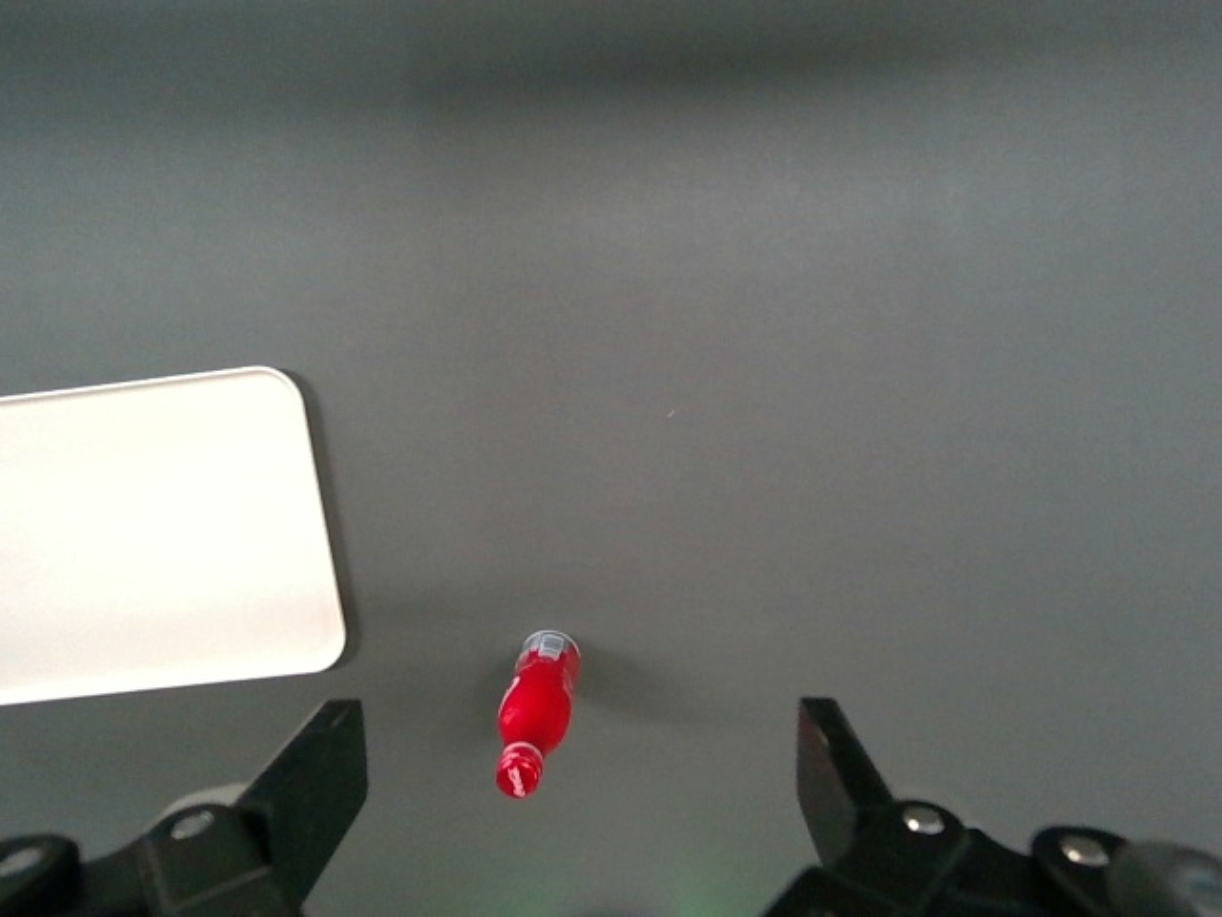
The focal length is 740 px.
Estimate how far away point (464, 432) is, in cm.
62.1
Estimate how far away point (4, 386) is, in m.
0.616
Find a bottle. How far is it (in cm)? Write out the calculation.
Position in the image: (537, 705)
Edges: (501, 703), (568, 725)
Size in pixels = √((568 - 501)² + (725 - 703)²) = 71 px
Actual size ≈ 5.1 cm
Depth = focal length · actual size / size in pixels = 740 · 5.1 / 71 = 53.2 cm
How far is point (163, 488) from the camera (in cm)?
62.7
